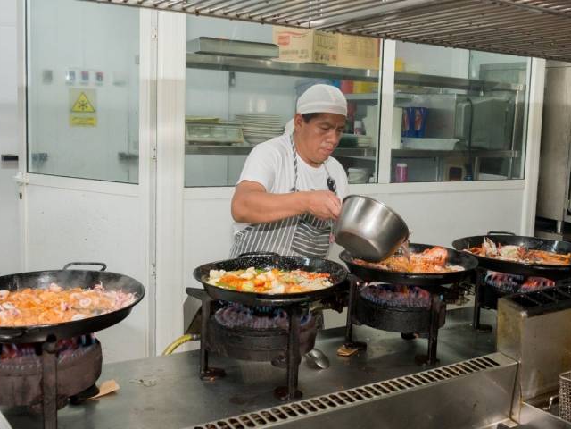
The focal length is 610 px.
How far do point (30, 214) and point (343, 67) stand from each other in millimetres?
2113

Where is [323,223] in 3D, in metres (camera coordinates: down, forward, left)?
(0.04, 2.56, -0.16)

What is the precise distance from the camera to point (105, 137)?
11.2 feet

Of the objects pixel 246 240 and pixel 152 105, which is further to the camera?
pixel 152 105

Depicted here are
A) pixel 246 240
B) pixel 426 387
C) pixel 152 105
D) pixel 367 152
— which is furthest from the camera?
pixel 367 152

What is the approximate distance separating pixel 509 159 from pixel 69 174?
3032 millimetres

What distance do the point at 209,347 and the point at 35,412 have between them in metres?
0.46

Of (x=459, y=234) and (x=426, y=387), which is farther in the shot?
(x=459, y=234)

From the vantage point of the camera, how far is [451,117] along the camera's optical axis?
435 cm

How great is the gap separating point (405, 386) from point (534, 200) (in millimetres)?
3174

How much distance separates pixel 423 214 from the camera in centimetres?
399

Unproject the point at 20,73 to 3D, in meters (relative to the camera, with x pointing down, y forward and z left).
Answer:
(-0.85, 3.70, 1.60)

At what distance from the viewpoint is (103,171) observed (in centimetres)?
338

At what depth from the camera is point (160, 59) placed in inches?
119

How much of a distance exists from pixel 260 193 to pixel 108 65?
64.2 inches

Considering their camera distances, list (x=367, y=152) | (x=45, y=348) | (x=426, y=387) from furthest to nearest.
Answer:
(x=367, y=152) > (x=426, y=387) > (x=45, y=348)

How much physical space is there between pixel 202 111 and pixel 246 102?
309 millimetres

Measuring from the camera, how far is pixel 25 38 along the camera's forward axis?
12.1ft

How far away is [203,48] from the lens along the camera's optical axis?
3.27 m

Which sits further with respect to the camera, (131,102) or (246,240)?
(131,102)

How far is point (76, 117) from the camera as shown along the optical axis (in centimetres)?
355

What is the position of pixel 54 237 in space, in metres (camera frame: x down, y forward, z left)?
(0.13, 3.62, 1.37)

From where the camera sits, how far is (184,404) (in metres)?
1.52
